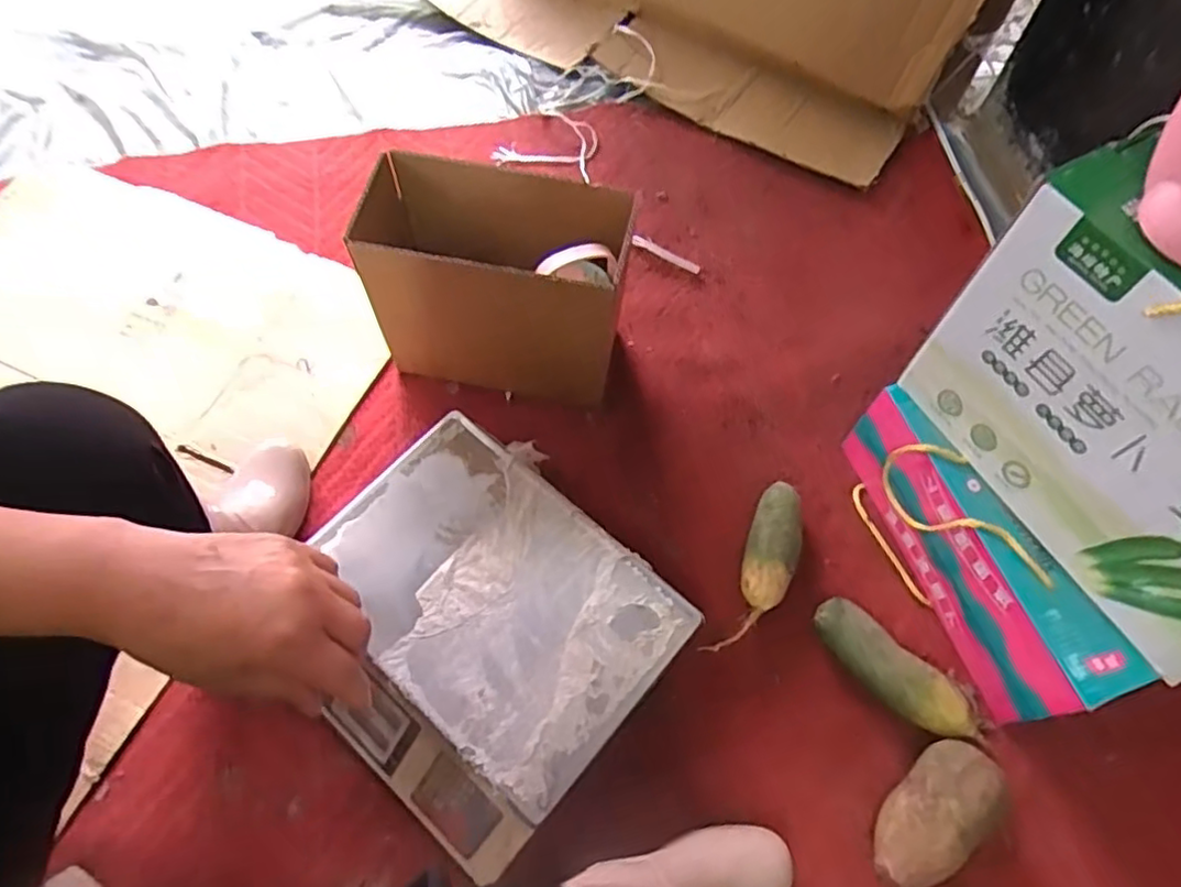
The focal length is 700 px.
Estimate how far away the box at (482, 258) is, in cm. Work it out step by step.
Endpoints: (344, 242), (621, 295)
Physical size ≈ 32.0 cm
Size in the image = √((621 - 344)² + (295 - 242)²) = 282 px
Distance = focal length × physical size / size in the image = 700 × 32.0 / 282 = 79.4 cm
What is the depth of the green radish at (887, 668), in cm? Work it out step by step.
Endpoints: (814, 611), (980, 739)
Physical size ≈ 21.1 cm
Size in the image = √((980 - 814)² + (739 - 611)²) = 210 px
Distance = focal length × physical size / size in the image = 700 × 21.1 / 210 = 70.3 cm
